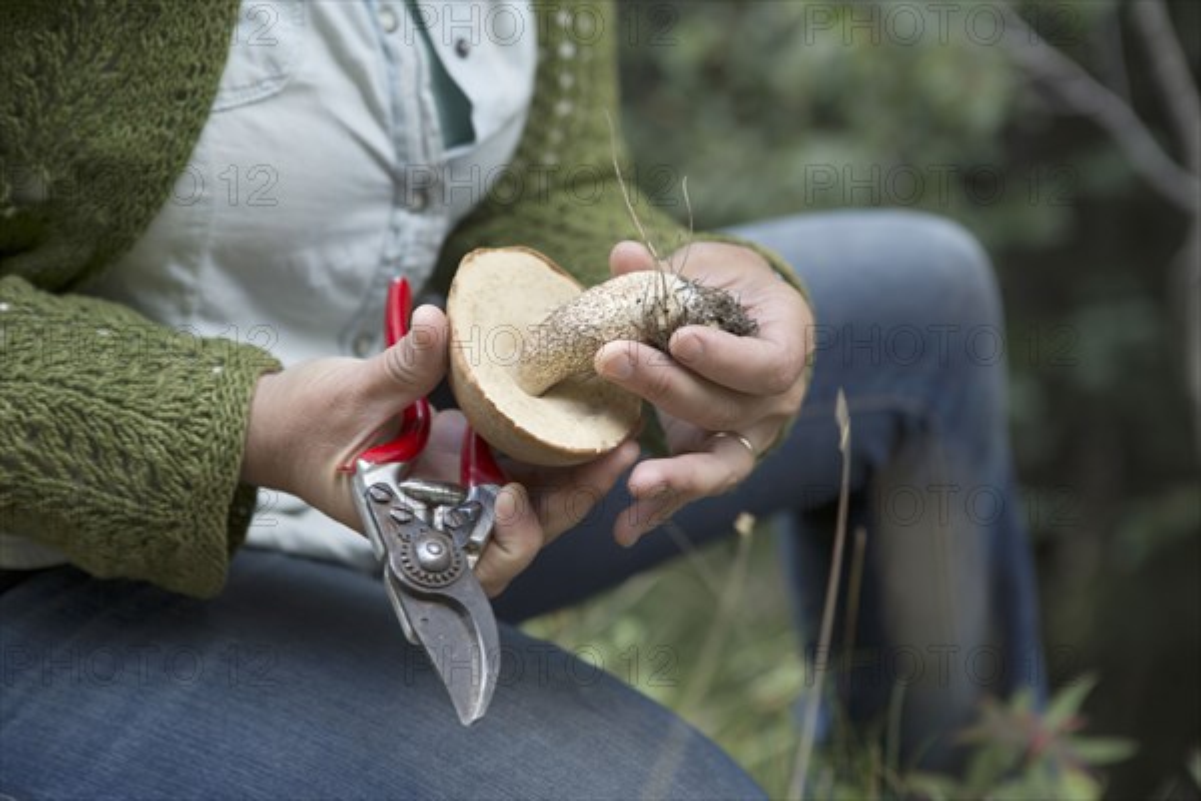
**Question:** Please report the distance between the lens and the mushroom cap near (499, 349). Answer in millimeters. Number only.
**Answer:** 948

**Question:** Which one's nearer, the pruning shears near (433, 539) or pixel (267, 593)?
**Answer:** pruning shears near (433, 539)

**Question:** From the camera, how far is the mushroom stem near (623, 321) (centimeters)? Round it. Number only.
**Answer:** 95

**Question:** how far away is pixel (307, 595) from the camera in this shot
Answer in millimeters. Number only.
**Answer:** 1071

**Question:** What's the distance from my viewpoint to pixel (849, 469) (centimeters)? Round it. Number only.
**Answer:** 137

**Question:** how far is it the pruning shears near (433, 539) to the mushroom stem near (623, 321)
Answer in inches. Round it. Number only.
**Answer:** 5

